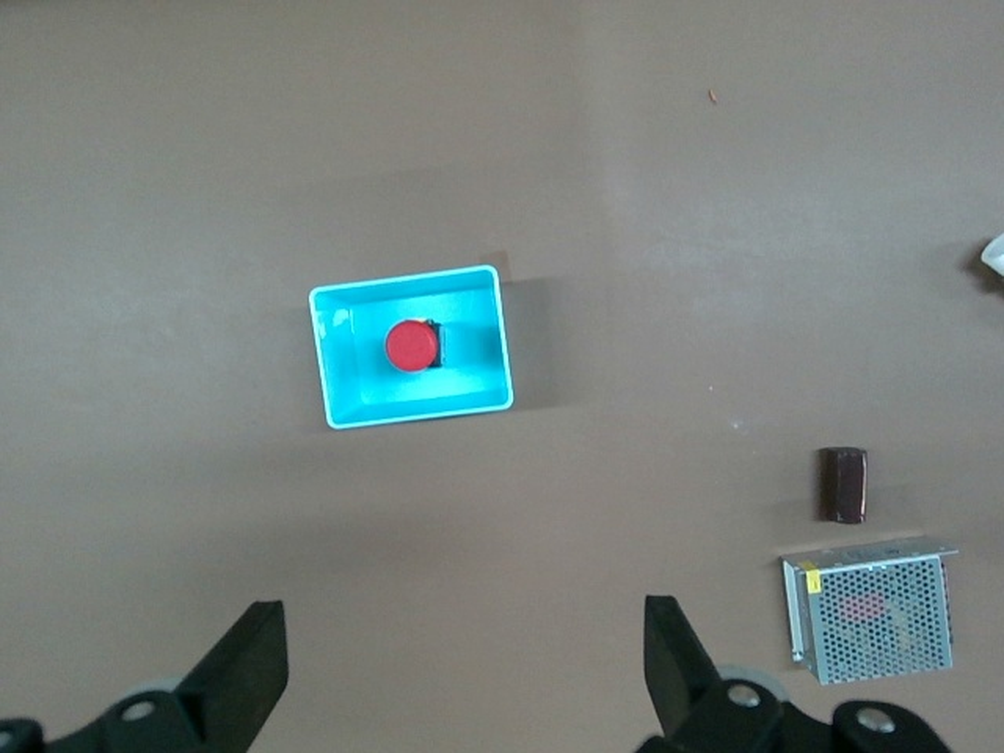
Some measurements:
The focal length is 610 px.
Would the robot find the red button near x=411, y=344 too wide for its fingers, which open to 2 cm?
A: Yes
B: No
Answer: A
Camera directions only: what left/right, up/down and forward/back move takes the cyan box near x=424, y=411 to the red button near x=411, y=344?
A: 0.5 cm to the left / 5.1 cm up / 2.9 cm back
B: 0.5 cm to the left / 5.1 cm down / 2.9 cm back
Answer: A
